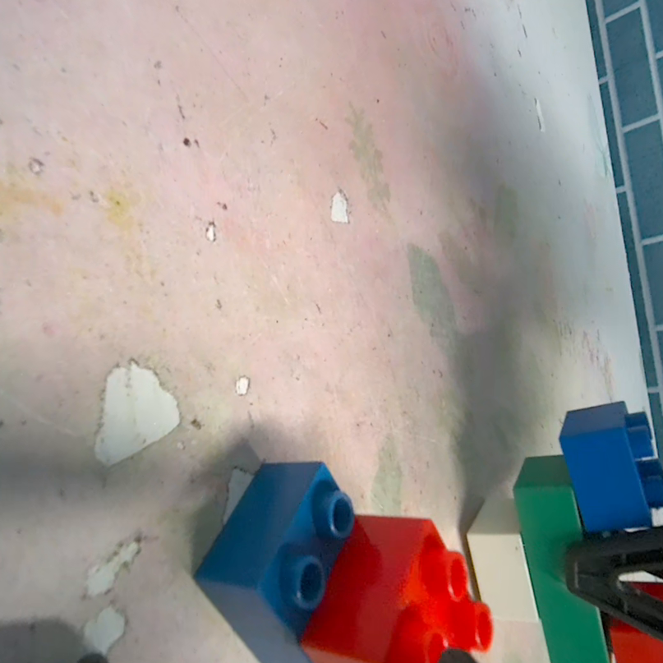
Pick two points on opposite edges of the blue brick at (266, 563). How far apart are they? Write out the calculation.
True size: about 2.5 cm
Endpoints: (207, 552), (327, 575)
Size in pixels = sqrt((327 - 207)^2 + (575 - 552)^2) = 122 px
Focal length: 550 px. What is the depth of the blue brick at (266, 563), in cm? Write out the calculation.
Depth = focal length * true size / size in pixels = 550 * 2.5 / 122 = 11.3 cm
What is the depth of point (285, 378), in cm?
14.4
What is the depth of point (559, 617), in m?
0.20
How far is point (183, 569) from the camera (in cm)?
11.3
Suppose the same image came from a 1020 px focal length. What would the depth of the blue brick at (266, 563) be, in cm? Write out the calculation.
Depth = focal length * true size / size in pixels = 1020 * 2.5 / 122 = 20.9 cm
